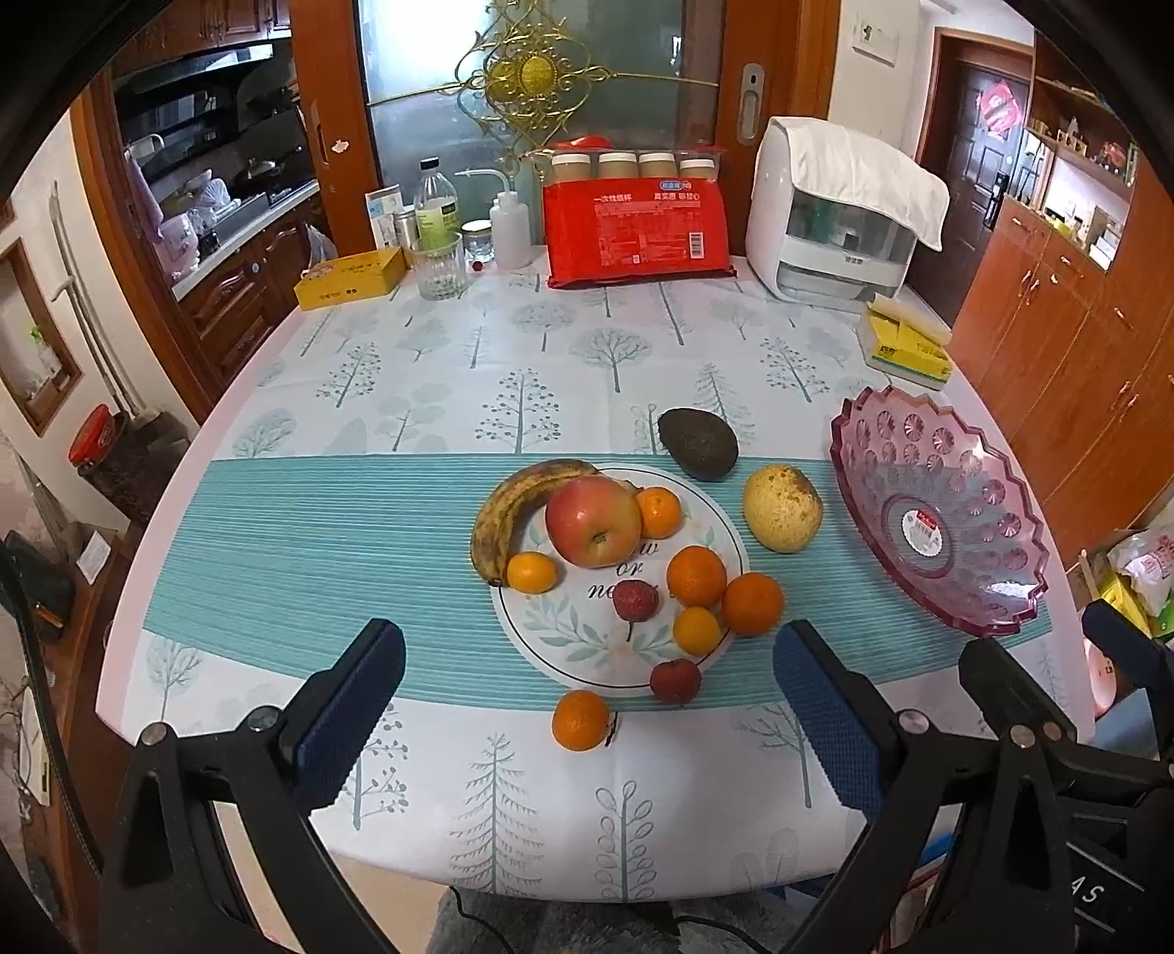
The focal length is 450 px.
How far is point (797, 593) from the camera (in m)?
0.332
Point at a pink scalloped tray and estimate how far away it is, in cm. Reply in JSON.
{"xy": [939, 505], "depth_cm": 37.3}
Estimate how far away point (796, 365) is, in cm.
50.9
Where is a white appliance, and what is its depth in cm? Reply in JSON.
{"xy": [841, 207], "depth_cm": 46.9}
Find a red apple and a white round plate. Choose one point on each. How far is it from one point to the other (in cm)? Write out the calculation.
Red apple: pixel (593, 514), depth ≈ 31.4 cm
White round plate: pixel (569, 630), depth ≈ 31.9 cm
Gap in the image plane ≈ 8.6 cm
Depth gap = 31.9 - 31.4 = 0.5 cm
Total distance = √(gap in the image plane² + depth gap²) = √(8.6² + 0.5²) = 8.6 cm
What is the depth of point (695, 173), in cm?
53.5
